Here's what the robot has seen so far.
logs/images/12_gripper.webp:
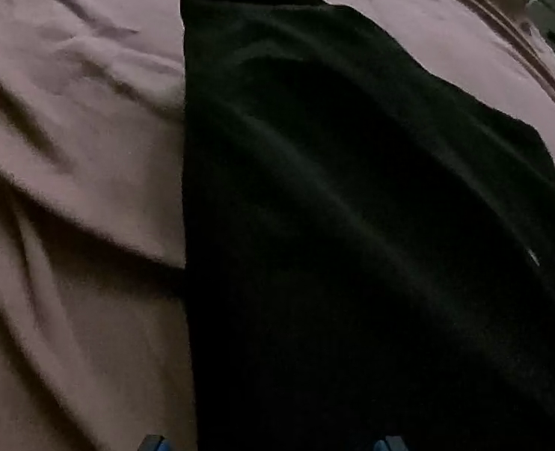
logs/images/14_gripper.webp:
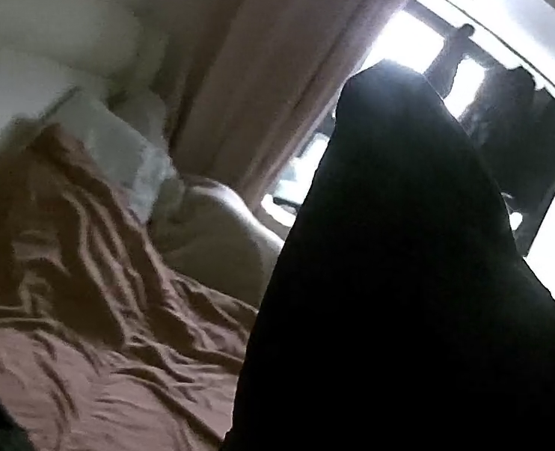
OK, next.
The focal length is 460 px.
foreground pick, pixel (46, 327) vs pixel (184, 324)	Pixel (46, 327)
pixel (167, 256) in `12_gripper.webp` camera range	18.7 centimetres
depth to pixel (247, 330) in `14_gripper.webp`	106.7 centimetres
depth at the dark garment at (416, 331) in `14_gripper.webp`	11.5 centimetres
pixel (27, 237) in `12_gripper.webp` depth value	16.7 centimetres
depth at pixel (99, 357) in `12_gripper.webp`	15.7 centimetres
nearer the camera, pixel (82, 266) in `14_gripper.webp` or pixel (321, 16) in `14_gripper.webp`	Pixel (82, 266) in `14_gripper.webp`
